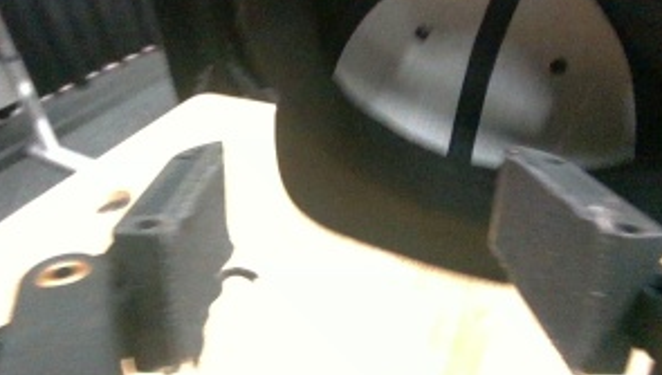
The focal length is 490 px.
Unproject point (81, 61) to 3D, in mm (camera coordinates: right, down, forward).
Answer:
(-1192, -601, 2267)

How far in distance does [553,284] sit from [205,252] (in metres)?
0.060

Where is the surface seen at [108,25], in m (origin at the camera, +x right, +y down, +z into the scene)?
(-1.092, -0.794, 2.324)

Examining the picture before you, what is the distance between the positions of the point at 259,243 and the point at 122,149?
0.894 feet

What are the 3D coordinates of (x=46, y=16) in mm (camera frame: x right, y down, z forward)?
(-1250, -747, 2059)

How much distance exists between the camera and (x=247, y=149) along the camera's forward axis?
1.928 feet

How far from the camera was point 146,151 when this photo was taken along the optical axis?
0.602 metres

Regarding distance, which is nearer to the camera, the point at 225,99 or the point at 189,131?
the point at 189,131

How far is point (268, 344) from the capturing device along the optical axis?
36.4 cm

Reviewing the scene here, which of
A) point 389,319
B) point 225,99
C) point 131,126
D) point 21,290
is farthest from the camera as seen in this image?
point 131,126

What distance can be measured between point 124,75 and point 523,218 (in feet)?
8.524

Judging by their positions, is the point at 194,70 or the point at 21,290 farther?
the point at 194,70

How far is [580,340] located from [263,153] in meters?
0.520

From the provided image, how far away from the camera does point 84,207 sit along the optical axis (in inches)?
20.36

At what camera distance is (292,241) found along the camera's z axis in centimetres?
45.3

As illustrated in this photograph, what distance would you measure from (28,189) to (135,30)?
1155 millimetres

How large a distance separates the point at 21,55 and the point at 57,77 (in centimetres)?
18.7

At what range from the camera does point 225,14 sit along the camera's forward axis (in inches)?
56.23

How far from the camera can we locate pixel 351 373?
0.340 m

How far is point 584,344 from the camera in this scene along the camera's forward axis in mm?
76

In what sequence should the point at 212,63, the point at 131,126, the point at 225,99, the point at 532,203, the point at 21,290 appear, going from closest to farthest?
the point at 21,290 < the point at 532,203 < the point at 225,99 < the point at 212,63 < the point at 131,126

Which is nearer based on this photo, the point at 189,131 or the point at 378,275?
the point at 378,275

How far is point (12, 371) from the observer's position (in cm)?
5.1
